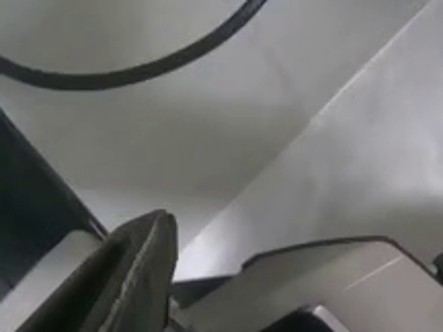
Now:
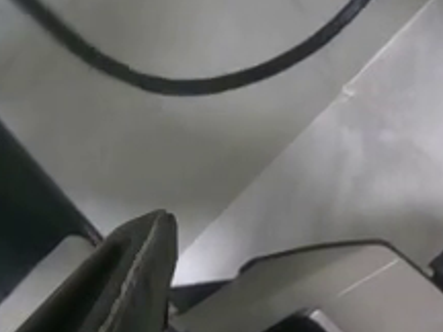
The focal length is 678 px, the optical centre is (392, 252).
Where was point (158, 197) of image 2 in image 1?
[164, 191]
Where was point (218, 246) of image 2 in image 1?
[221, 241]
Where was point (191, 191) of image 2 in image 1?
[196, 185]
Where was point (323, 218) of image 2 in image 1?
[325, 214]
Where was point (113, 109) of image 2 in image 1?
[116, 104]
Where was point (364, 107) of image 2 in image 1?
[368, 102]
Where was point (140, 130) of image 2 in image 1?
[143, 125]
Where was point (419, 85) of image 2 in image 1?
[424, 79]
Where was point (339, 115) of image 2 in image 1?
[343, 110]
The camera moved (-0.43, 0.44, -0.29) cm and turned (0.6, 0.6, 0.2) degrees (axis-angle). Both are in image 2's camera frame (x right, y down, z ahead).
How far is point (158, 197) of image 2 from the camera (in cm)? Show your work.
Same point in image 1: (164, 191)
Lens distortion: small
Corrected for the turn = (164, 191) rotated by (-0.6, -0.6, -0.2) degrees = (156, 199)
Shift in x = 156 - 158 = -2 px, too small to triangulate
Depth by eye ≈ 90.6 cm
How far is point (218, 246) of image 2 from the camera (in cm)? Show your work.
Same point in image 1: (221, 241)
Lens distortion: small
Corrected for the turn = (221, 241) rotated by (-0.6, -0.6, -0.2) degrees = (213, 249)
Shift in x = 213 - 218 = -5 px, too small to triangulate
Depth by eye ≈ 101.0 cm
